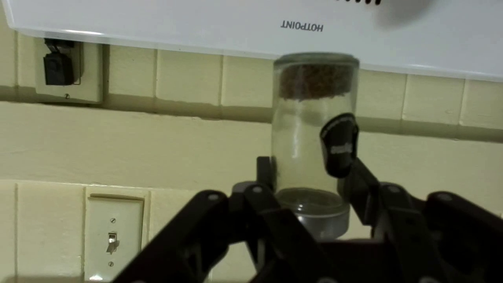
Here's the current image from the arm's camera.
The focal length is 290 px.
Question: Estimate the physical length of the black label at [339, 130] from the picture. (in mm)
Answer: 32 millimetres

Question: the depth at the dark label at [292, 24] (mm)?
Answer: 311 millimetres

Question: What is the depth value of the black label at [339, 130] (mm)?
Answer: 145 millimetres

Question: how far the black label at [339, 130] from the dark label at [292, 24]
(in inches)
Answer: 8.1 inches

